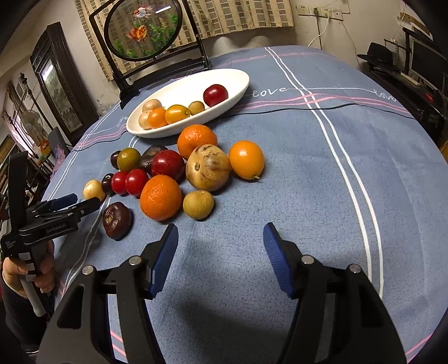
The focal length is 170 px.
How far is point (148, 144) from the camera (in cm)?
26.6
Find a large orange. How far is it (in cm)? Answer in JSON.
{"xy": [161, 197], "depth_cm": 14.7}
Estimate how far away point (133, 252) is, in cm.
14.8
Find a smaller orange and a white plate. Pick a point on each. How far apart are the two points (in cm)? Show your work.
Smaller orange: at (246, 158), depth ~ 15.2 cm
White plate: at (187, 90), depth ~ 36.6 cm
Difference in the image plane ~ 22.6 cm
Depth difference = 36.6 - 15.2 = 21.4 cm
Straight-line distance = sqrt(difference in the image plane**2 + depth difference**2) = sqrt(22.6**2 + 21.4**2) = 31.1 cm
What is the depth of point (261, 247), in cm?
12.5
